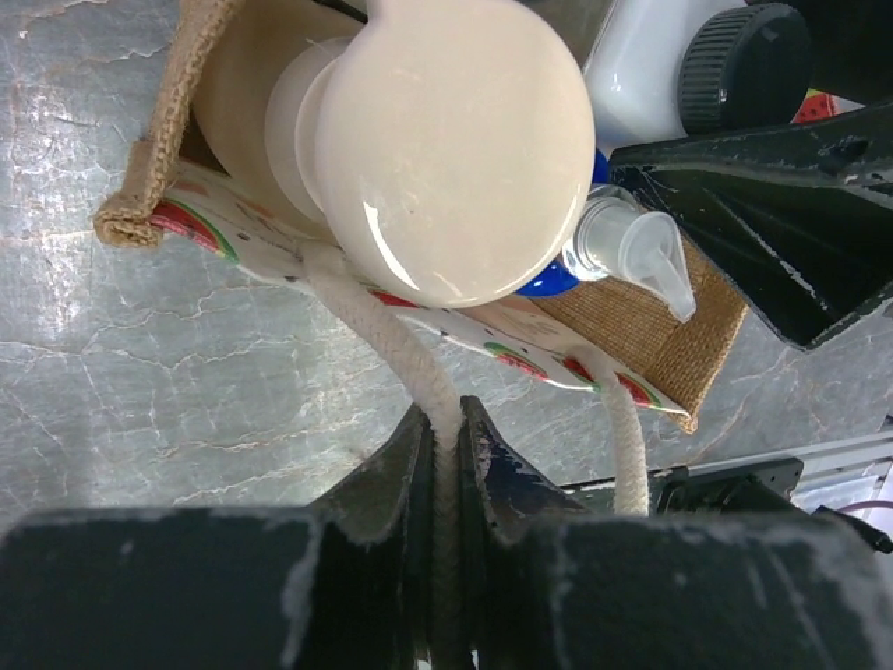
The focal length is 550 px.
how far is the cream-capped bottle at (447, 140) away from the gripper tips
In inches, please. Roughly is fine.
3in.

